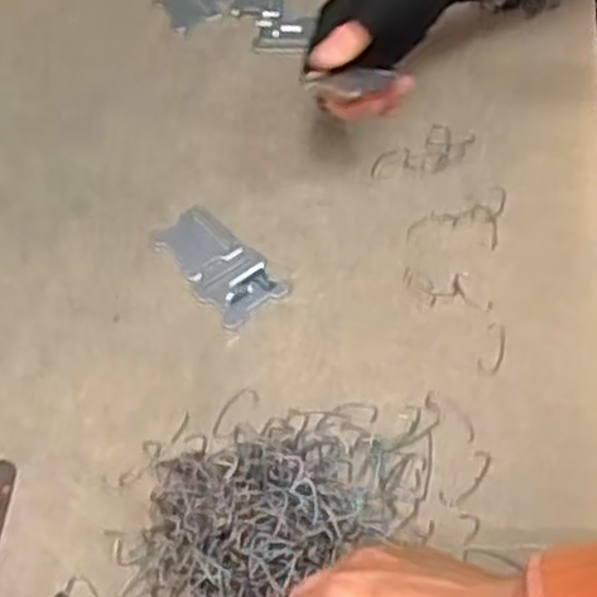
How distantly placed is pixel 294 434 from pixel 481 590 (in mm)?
174

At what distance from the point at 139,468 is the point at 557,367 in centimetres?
25.4

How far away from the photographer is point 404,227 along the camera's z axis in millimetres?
611

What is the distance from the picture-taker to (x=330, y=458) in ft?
1.665

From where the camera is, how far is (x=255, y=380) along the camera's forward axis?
0.537 m

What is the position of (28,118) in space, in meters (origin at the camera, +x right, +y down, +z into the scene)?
(-0.193, -0.129, 0.643)

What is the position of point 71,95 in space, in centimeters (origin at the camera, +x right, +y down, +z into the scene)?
(-16.8, -15.0, 66.3)

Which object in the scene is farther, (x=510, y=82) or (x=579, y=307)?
(x=510, y=82)

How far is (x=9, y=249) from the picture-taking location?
0.581 meters

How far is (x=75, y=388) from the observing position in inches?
20.76

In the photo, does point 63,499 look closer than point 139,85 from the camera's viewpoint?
Yes

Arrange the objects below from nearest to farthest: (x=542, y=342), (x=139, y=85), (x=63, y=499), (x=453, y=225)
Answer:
(x=63, y=499)
(x=542, y=342)
(x=453, y=225)
(x=139, y=85)

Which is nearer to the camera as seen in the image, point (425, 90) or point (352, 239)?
point (352, 239)

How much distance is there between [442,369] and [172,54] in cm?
34.0

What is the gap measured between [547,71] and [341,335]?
0.984 feet

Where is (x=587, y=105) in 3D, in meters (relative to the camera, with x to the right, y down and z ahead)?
(0.219, -0.146, 0.670)

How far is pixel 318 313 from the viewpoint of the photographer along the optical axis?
0.560 m

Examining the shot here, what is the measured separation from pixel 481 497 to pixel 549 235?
203mm

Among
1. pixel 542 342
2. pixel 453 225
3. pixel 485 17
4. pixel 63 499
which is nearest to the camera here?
pixel 63 499

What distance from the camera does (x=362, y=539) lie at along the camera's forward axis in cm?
48.0

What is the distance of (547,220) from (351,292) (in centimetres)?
15.4

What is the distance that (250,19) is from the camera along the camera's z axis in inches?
28.92

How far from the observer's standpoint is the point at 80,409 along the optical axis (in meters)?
0.519
